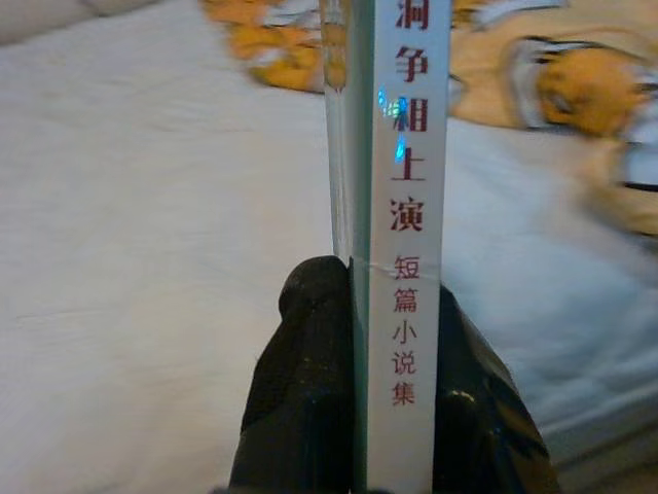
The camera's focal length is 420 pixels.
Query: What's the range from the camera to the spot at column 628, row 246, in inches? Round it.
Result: The depth is 13in.
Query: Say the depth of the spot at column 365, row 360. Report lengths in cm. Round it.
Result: Estimated at 6cm.
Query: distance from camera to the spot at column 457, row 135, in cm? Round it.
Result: 46cm, roughly.
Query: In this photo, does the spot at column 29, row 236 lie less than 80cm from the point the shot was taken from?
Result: yep
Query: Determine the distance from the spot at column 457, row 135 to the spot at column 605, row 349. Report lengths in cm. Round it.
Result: They're about 25cm apart.
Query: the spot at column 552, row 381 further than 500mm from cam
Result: nope
